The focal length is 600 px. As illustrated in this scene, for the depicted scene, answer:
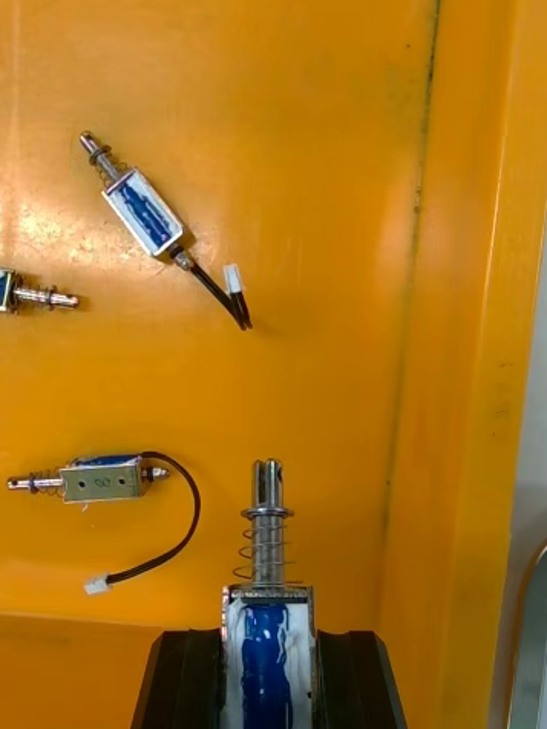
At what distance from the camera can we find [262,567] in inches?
4.07

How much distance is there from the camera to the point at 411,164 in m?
0.225

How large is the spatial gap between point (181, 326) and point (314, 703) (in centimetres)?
15.8

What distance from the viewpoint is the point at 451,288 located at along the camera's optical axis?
18.9 cm

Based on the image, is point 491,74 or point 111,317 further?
point 111,317

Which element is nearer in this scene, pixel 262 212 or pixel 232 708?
pixel 232 708

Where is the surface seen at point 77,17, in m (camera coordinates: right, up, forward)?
(-0.071, 0.126, 0.217)

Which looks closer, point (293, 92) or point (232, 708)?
point (232, 708)

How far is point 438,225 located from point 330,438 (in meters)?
0.089

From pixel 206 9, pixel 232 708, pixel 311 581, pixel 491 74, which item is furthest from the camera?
pixel 311 581

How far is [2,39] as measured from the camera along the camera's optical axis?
21.7 cm

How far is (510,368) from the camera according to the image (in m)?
0.167

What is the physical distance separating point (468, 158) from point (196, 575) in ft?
0.595

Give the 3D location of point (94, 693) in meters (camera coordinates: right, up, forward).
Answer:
(-0.062, -0.113, 0.205)

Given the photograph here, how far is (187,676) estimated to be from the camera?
89 mm

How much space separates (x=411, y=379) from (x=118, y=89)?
15.1 centimetres

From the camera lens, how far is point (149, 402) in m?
0.232

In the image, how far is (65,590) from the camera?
0.240 m

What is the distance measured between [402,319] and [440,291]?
33 millimetres

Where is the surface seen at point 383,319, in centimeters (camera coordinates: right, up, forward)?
(4.2, 1.7, 23.1)

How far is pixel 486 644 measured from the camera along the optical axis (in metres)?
0.175

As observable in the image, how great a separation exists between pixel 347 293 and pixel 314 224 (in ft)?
0.094

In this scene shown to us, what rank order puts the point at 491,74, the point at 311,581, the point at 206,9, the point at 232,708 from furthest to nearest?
the point at 311,581, the point at 206,9, the point at 491,74, the point at 232,708
